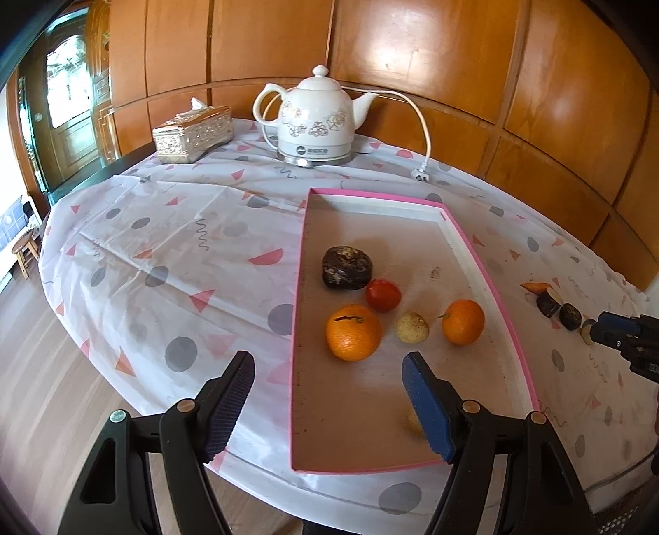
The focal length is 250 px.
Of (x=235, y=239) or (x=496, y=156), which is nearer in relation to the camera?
(x=235, y=239)

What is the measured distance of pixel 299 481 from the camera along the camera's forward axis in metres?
0.138

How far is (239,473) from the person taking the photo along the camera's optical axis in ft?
0.464

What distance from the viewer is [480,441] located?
0.054 m

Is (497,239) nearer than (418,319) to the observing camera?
No

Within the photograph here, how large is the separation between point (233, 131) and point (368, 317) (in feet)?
1.977

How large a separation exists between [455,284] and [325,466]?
0.219m

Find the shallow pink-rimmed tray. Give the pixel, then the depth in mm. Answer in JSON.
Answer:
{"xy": [469, 253], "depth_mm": 255}

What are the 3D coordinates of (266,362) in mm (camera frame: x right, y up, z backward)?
(-46, -57, -181)

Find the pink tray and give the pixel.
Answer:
(300, 313)

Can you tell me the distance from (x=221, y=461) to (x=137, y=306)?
16.5 cm

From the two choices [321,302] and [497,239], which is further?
[497,239]

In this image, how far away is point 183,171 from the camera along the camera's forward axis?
401 mm

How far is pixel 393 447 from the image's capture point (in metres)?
0.143

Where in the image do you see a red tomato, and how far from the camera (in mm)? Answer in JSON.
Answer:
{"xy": [383, 294], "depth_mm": 207}

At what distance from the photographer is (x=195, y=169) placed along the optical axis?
40.4cm

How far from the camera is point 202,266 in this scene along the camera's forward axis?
0.241 meters

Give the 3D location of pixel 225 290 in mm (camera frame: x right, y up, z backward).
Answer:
(-95, -4, -222)

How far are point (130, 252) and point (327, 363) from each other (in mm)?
278

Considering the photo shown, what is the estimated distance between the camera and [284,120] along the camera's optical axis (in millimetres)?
382
